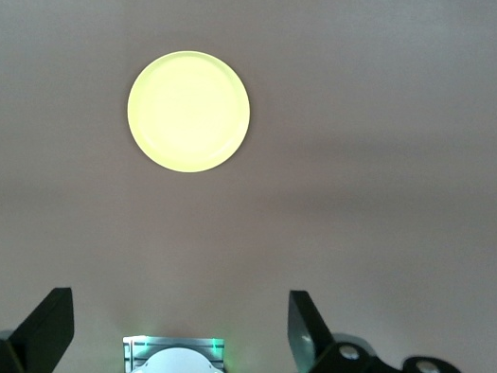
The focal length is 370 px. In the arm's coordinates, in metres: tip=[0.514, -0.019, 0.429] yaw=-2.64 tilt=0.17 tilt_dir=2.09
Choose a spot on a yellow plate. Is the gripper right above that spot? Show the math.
Yellow plate: pixel (188, 112)
Going straight down, the gripper lands at: (197, 127)
Offset right in the picture ≈ -0.014 m
Offset up in the picture ≈ 0.024 m
Picture right, in the arm's axes = (cos(yaw), sin(yaw)) = (cos(-2.64), sin(-2.64)) = (-0.877, -0.481)
Picture up, in the arm's axes = (-sin(yaw), cos(yaw)) = (0.481, -0.877)
Move = offset right × picture right + offset up × picture up = -0.014 × (-0.877, -0.481) + 0.024 × (0.481, -0.877) = (0.024, -0.014) m
Target = tip + move = (0.514, -0.019) + (0.024, -0.014) = (0.538, -0.033) m
Length of the move = √(0.024² + (-0.014)²) = 0.028 m
Lined up (within 0.02 m)? 0.028 ≥ 0.02, so no
